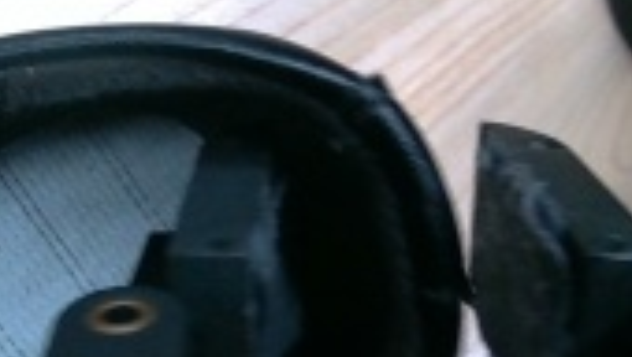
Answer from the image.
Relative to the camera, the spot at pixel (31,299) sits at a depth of 0.158 m.
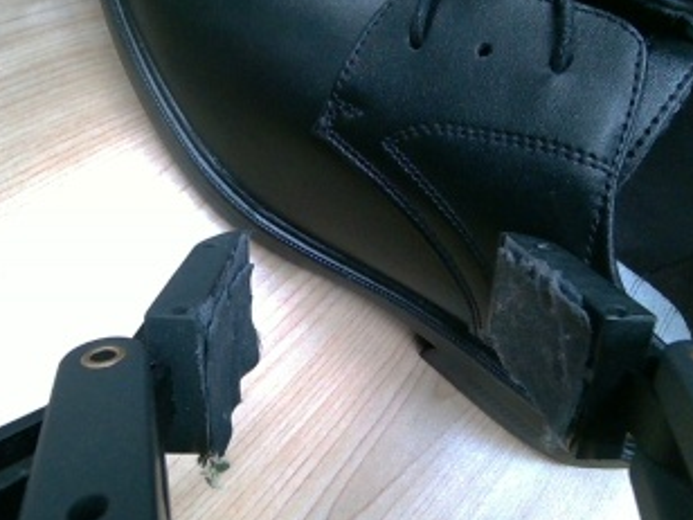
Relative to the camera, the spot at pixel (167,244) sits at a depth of 0.165 m.
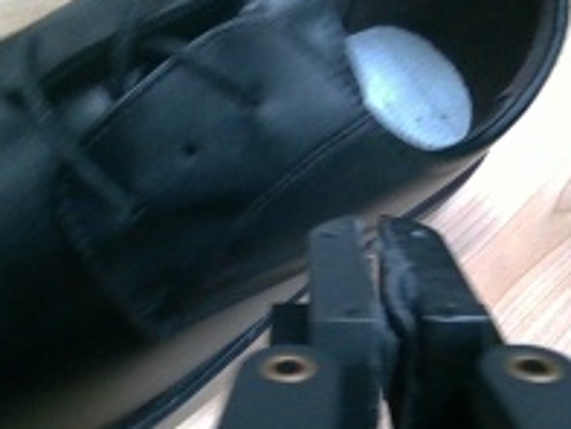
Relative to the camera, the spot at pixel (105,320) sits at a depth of 0.150 m.
